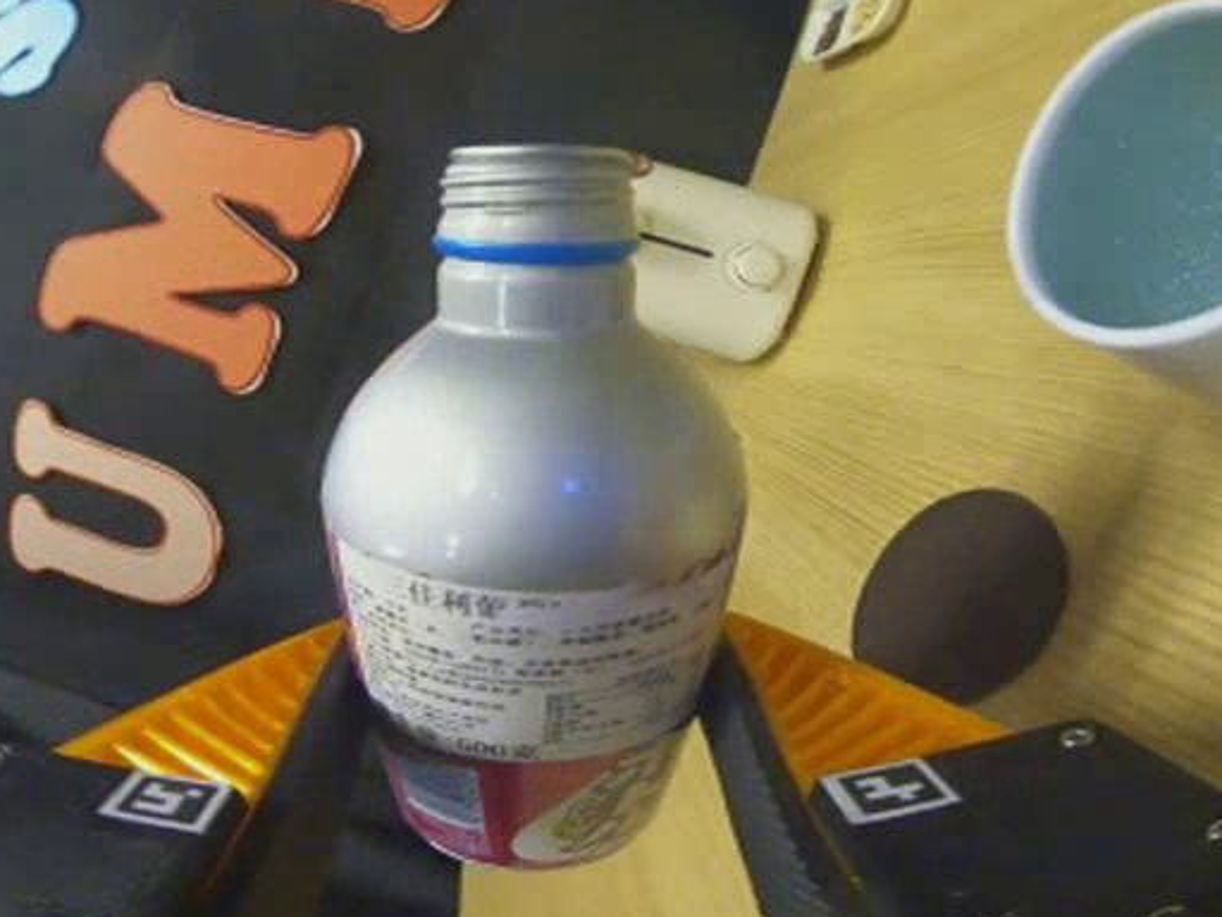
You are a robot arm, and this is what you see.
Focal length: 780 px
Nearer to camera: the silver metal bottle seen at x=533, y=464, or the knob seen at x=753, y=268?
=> the silver metal bottle
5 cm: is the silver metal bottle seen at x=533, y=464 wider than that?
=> yes
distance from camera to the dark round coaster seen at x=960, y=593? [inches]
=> around 9.1 in
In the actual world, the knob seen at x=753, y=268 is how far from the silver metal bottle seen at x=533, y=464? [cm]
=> around 38.9 cm
